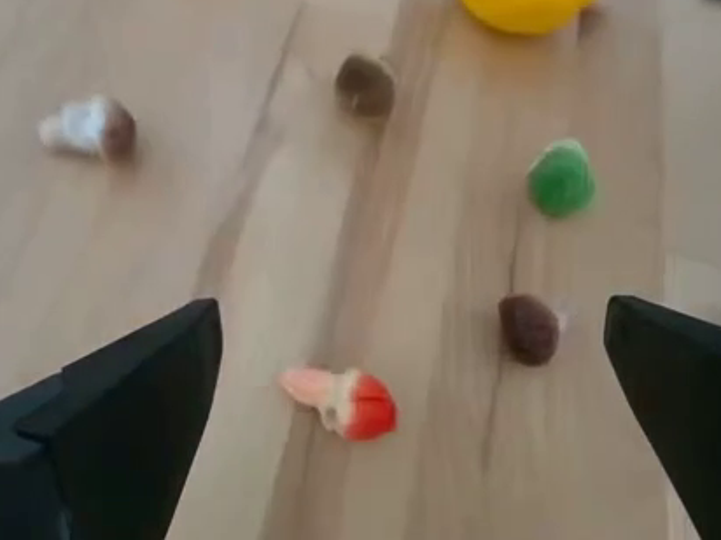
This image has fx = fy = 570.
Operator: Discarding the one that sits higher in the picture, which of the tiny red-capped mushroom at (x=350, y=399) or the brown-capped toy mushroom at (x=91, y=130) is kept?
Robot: the tiny red-capped mushroom
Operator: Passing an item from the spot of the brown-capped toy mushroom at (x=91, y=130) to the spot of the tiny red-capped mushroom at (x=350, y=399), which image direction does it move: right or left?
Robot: right
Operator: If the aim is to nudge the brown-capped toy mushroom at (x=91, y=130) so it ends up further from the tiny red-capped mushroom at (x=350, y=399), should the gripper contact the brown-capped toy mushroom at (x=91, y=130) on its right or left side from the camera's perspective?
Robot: right
